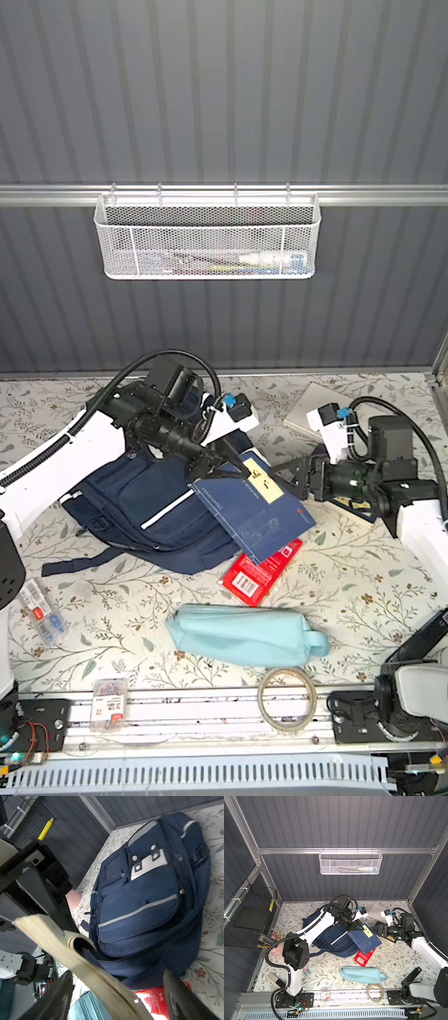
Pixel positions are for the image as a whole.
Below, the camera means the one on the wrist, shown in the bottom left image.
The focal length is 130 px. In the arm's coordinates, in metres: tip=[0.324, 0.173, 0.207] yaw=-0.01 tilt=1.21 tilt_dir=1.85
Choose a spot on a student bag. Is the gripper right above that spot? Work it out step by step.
Student bag: pixel (140, 904)
Where the gripper would land: (118, 976)
Gap right in the image ~ -0.040 m, ignoring height (the point only appears right of the landing spot because of the viewpoint)
Gap up in the image ~ 0.168 m
Image right, in the arm's axes = (cos(yaw), sin(yaw)) = (cos(-0.01), sin(-0.01)) = (1.000, -0.010)
Image up, in the arm's axes = (-sin(yaw), cos(yaw)) = (0.010, 1.000)
Move = gap right * image right + gap up * image up = -0.040 * (1.000, -0.010) + 0.168 * (0.010, 1.000) = (-0.038, 0.168) m
Target = tip + move = (0.324, 0.173) + (-0.038, 0.168) = (0.286, 0.341) m
Length of the move = sqrt((-0.038)**2 + 0.168**2) = 0.172 m
Lined up (within 0.02 m)? 0.172 >= 0.02, so no
